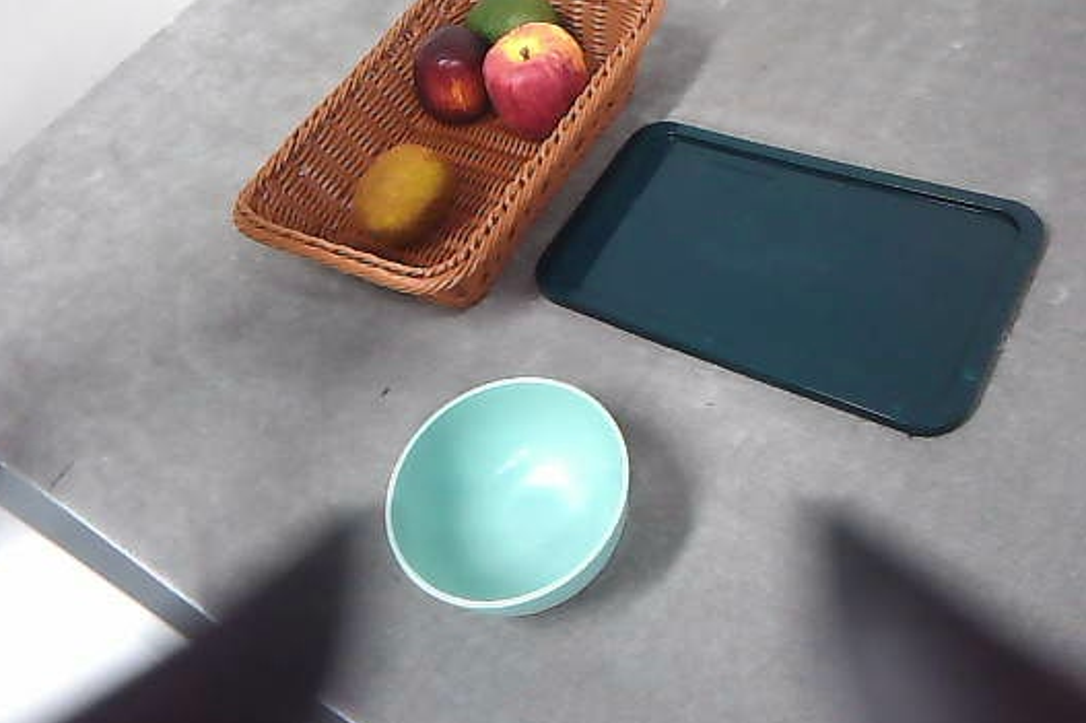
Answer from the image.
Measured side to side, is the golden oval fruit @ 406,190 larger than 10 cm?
No

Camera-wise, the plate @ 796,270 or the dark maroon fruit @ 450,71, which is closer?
The closer one is the plate.

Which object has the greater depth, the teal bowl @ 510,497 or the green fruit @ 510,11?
The green fruit is the farther one.

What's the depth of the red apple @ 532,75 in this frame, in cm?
60.6 cm.

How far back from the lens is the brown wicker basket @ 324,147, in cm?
I'd say 64.2 cm.

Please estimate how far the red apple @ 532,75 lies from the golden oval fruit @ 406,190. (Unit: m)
It comes to 0.111 m.

